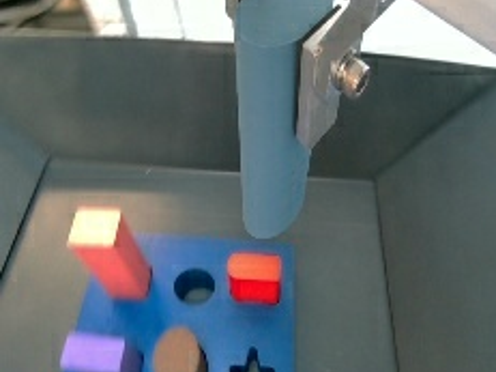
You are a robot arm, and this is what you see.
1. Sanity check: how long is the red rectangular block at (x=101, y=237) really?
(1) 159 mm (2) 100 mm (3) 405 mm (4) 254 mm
2
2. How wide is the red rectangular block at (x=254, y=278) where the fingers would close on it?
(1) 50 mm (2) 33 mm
1
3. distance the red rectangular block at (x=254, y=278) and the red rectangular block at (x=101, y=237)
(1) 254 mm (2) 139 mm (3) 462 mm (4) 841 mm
2
